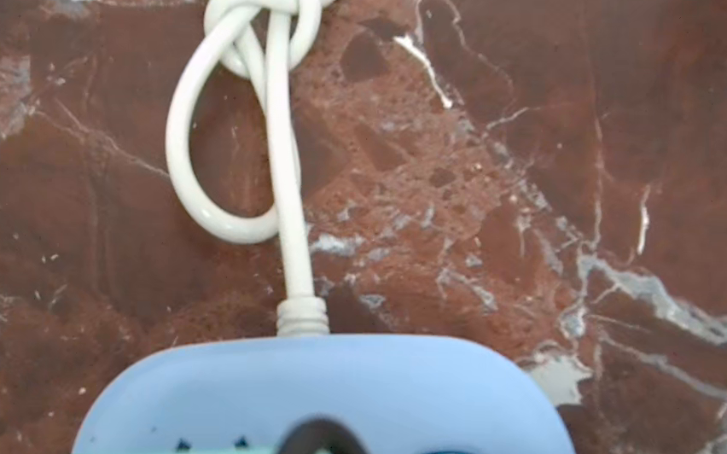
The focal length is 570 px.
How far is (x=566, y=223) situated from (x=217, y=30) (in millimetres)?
106

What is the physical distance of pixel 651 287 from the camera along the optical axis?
17.3 centimetres

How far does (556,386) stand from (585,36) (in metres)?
0.10

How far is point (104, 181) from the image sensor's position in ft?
0.49

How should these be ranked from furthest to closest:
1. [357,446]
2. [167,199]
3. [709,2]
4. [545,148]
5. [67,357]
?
[709,2] > [545,148] > [167,199] > [67,357] > [357,446]

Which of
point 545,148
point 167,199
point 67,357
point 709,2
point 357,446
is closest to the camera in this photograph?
point 357,446

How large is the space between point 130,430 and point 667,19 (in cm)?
19.9

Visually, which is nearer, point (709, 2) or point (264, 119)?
point (264, 119)

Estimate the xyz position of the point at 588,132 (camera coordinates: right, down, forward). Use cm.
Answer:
(6.1, -2.4, 19.0)

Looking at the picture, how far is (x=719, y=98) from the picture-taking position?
205 millimetres

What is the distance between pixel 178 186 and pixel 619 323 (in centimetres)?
11.8

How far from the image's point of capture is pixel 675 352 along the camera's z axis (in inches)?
6.58

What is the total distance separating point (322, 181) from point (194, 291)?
0.152 feet

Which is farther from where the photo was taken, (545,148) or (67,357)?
(545,148)

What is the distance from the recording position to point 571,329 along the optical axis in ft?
0.53

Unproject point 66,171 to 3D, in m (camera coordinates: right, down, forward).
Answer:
(-0.081, -0.015, 0.147)

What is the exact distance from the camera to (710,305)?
0.575 feet

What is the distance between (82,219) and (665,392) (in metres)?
0.15

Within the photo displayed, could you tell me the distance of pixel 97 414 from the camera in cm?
9.8

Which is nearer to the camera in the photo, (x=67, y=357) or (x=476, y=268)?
(x=67, y=357)

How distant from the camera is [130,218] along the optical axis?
0.480ft

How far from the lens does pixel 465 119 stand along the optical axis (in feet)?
0.60

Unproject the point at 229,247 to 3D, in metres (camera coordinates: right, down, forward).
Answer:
(-0.036, 0.005, 0.150)
